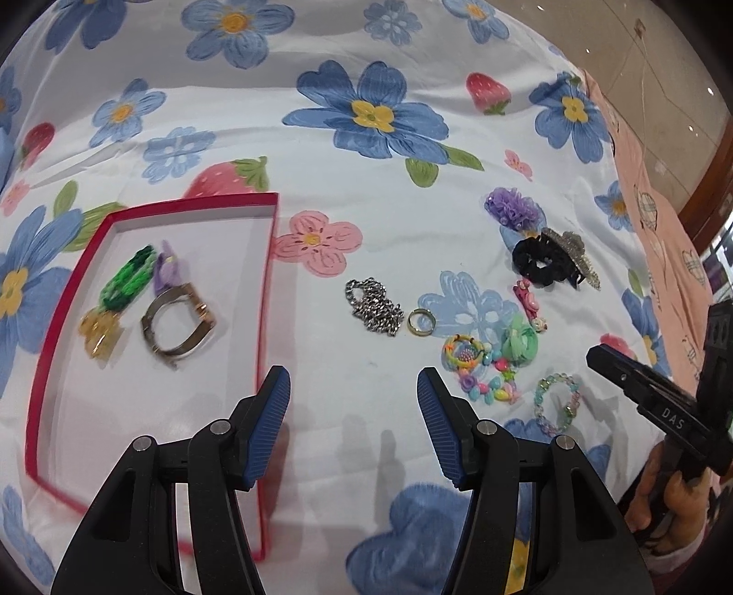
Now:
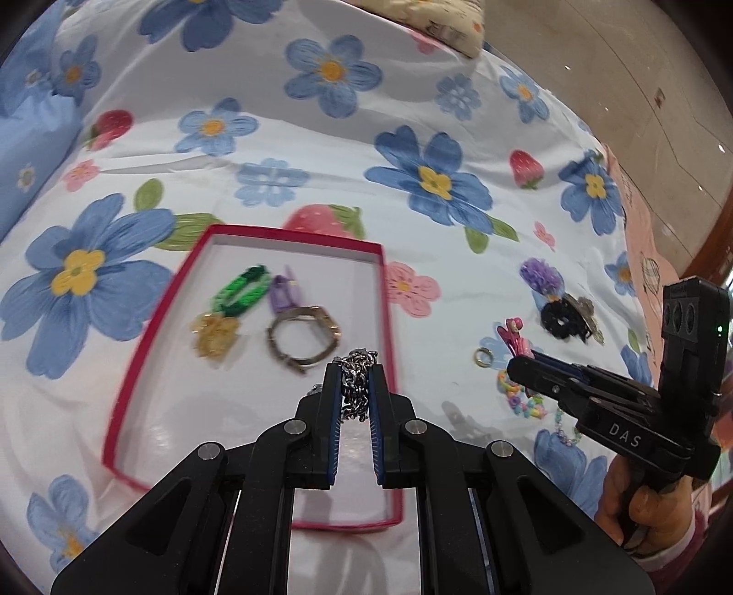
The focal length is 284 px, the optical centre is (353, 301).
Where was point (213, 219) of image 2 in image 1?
[117, 207]
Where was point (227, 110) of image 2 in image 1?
[135, 92]
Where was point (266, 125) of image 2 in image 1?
[174, 95]
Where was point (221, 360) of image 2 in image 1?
[107, 359]
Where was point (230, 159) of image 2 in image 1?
[137, 139]
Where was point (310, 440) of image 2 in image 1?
on the gripper
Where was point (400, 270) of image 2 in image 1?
[310, 219]
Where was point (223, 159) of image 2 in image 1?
[130, 142]
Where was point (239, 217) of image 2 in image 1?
[143, 197]
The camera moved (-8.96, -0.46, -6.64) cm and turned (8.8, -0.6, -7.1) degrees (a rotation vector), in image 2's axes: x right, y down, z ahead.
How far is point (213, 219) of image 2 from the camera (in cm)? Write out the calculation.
Match in image 1: (117, 207)
Lens distortion: too large to triangulate
Estimated depth: about 33.1 cm
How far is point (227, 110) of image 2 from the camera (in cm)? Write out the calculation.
Match in image 1: (135, 92)
Lens distortion: too large to triangulate
Estimated depth: about 38.2 cm
